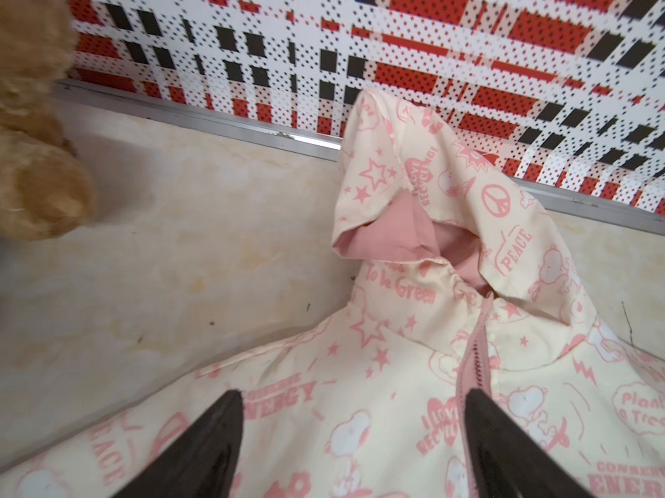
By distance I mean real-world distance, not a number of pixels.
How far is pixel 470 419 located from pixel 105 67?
1.627ft

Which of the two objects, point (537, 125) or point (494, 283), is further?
point (537, 125)

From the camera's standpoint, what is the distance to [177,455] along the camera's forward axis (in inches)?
2.73

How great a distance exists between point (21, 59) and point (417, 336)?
30.9 centimetres

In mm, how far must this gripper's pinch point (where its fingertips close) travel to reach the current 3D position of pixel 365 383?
101

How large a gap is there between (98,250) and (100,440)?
14.0 centimetres

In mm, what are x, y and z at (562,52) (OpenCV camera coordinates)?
(224, -179, 254)

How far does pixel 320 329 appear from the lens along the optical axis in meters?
0.215

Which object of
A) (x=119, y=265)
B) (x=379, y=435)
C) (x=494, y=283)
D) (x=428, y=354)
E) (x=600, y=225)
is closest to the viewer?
(x=379, y=435)

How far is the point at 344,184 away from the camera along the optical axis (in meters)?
0.228

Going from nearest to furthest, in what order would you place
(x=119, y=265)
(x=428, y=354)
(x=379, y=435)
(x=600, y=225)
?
1. (x=379, y=435)
2. (x=428, y=354)
3. (x=119, y=265)
4. (x=600, y=225)

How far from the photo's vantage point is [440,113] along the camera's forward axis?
334 millimetres

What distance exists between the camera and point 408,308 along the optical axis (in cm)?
20.9

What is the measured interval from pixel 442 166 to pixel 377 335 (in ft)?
0.553

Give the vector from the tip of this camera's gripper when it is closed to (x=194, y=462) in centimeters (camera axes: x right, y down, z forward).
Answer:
(-4.0, -0.1, -2.5)

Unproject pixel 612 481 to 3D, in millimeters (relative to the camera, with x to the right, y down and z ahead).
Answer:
(205, 160, 191)

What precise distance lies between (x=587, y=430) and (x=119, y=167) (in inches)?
18.45

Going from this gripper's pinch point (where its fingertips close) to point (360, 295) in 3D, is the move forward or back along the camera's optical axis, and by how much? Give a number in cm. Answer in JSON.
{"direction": "forward", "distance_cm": 11.0}

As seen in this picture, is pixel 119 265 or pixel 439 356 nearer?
pixel 439 356

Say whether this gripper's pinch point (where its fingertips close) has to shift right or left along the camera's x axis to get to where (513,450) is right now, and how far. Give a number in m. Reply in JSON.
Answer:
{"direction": "right", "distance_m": 0.037}

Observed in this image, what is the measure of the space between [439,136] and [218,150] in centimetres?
23.6

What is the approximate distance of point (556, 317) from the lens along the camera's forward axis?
21.4 centimetres

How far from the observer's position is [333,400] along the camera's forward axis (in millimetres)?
184

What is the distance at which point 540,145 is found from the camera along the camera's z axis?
1.123 feet

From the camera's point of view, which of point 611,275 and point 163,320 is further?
point 611,275

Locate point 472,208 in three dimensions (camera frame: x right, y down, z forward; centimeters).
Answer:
(12.7, -3.4, 24.4)

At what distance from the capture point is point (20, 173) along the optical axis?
0.184m
